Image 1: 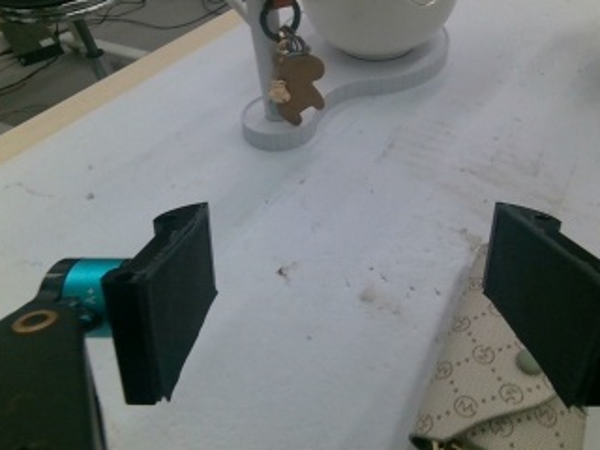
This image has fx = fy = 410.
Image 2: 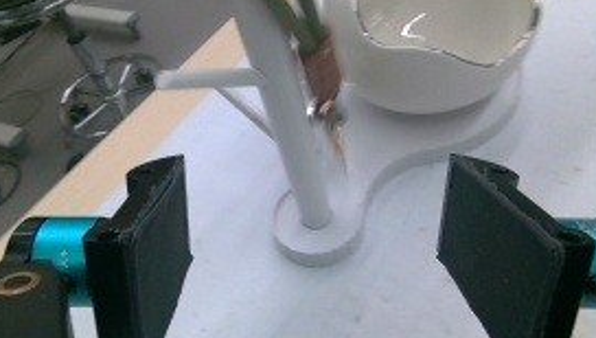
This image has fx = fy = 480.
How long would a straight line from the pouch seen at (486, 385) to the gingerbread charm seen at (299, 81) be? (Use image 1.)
Around 214 mm
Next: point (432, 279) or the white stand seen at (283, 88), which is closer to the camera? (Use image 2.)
The white stand seen at (283, 88)
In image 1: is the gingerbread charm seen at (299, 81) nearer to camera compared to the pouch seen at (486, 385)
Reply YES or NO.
NO
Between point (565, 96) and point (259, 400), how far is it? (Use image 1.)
Around 339 mm
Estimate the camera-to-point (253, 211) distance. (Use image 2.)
Around 326 mm
